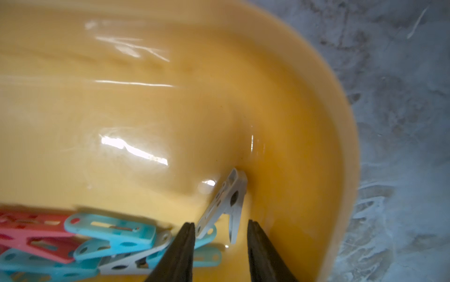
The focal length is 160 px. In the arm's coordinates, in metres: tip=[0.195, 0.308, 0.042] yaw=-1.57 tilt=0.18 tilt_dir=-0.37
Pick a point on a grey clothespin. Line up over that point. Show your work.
Grey clothespin: at (227, 203)
Going straight down, the gripper lands at: (221, 213)
Gap right in the image ≈ 0.004 m
Gap up in the image ≈ 0.008 m
Image right, in the arm's axes = (cos(yaw), sin(yaw)) = (cos(-1.57), sin(-1.57)) = (0.001, -1.000)
Image up, in the arm's axes = (-sin(yaw), cos(yaw)) = (1.000, 0.001)
Move = gap right × image right + gap up × image up = 0.004 × (0.001, -1.000) + 0.008 × (1.000, 0.001) = (0.008, -0.004) m
Goal = tip + move = (0.195, 0.308) + (0.008, -0.004) = (0.203, 0.304) m
Length of the move = √(0.008² + (-0.004)²) = 0.009 m
Lined up before the move (within 0.02 m)? 0.009 < 0.02, so yes
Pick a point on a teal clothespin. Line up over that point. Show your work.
Teal clothespin: at (121, 236)
Going straight down, the gripper lands at: (221, 213)
Gap right in the image ≈ -0.068 m
Gap up in the image ≈ -0.014 m
Image right, in the arm's axes = (cos(yaw), sin(yaw)) = (cos(-1.57), sin(-1.57)) = (0.001, -1.000)
Image up, in the arm's axes = (-sin(yaw), cos(yaw)) = (1.000, 0.001)
Move = gap right × image right + gap up × image up = -0.068 × (0.001, -1.000) + (-0.014) × (1.000, 0.001) = (-0.014, 0.068) m
Goal = tip + move = (0.195, 0.308) + (-0.014, 0.068) = (0.181, 0.376) m
Length of the move = √((-0.014)² + 0.068²) = 0.069 m
Lined up before the move (within 0.02 m)? 0.069 ≥ 0.02, so no
